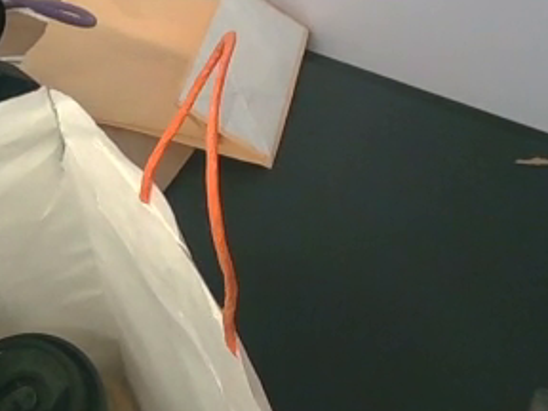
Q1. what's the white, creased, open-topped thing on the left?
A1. a paper bag

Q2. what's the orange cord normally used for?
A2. carrying the bag

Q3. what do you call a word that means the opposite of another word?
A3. an antonym

Q4. Point column 295, row 318 or point column 396, row 113, farther from camera? Return JSON.
A4. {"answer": "point column 396, row 113"}

Q5. Of point column 130, row 58 and point column 37, row 141, which is a longer way from the camera? Return JSON.
A5. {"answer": "point column 130, row 58"}

Q6. what is distance between the paper bag at column 193, row 343 and point column 37, row 141
Use cm. Roughly is fine. Return JSON.
A6. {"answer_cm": 12}

Q7. Which of these two is further from the camera: the paper bag at column 193, row 343, point column 40, row 259? Return JSON.
A7. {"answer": "point column 40, row 259"}

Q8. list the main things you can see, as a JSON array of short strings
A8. ["white paper bag with orange handle", "brown and pale paper item, maybe another bag", "dark round lid-like object", "purple curved object", "dark green surface", "pale wall or panel"]

